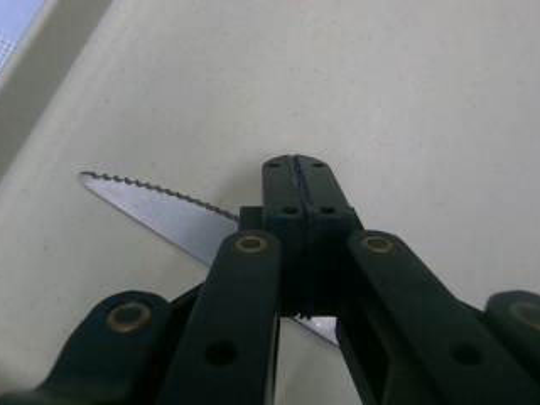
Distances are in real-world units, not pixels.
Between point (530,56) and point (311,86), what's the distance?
Around 0.078 m
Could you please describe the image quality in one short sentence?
The image is a little soft and grainy, with rather muted lighting.
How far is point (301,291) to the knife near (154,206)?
Around 0.052 m
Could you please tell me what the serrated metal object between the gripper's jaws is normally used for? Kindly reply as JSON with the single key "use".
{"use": "cutting or sawing through things"}
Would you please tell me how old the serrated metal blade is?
Sorry, the photo can't show that.
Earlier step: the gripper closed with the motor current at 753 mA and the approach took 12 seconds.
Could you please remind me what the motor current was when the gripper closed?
It was 753 mA.
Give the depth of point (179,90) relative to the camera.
Around 0.109 m
